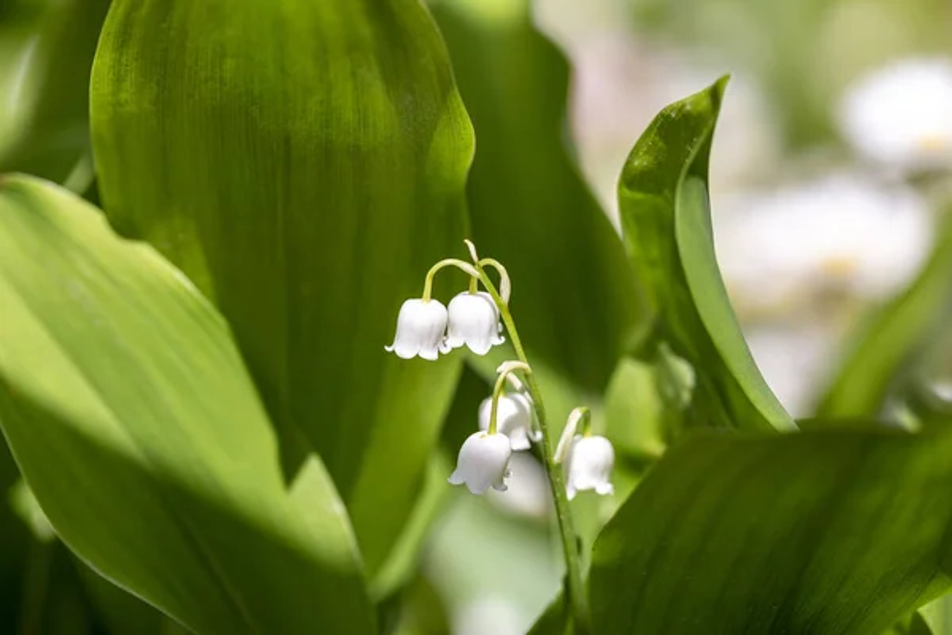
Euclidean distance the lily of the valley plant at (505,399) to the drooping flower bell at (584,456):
0.5 inches.
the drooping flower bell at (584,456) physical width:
0.3 inches.
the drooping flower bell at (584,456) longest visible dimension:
0.4 inches.
